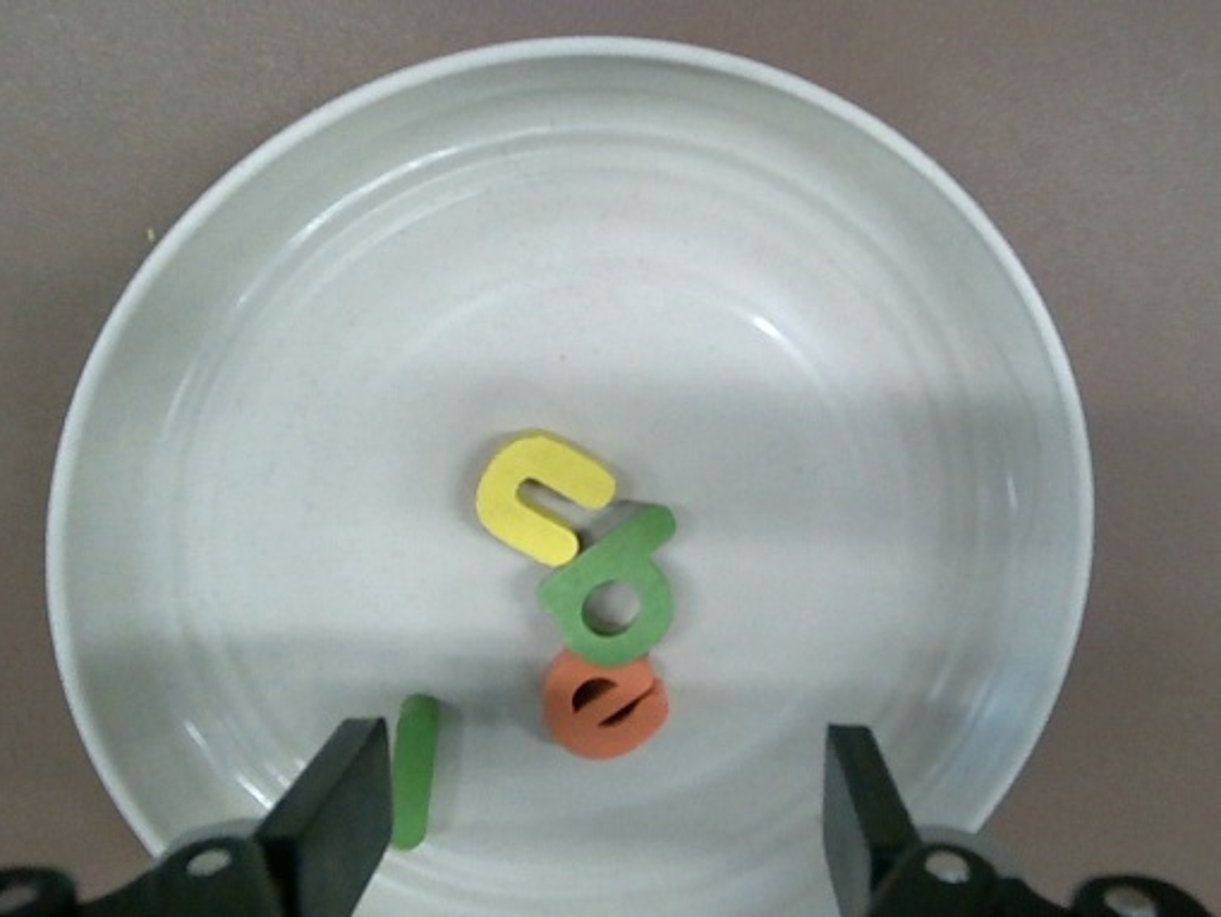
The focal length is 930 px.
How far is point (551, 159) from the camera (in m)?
0.17
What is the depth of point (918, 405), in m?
0.20
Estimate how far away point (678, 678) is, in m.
0.21
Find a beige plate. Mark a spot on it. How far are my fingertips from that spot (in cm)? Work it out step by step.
Where the fingertips would meet: pixel (613, 762), depth ≈ 16.4 cm
Beige plate: pixel (503, 254), depth ≈ 18.2 cm
Ahead = object depth - fingertip depth = 18.2 - 16.4 = 1.8 cm
Right of the fingertips ≈ -2.3 cm
Down from the fingertips ≈ -9.3 cm
Total distance = sqrt(ahead^2 + right^2 + down^2) = sqrt(1.8^2 + (-2.3)^2 + (-9.3)^2) = 9.7 cm
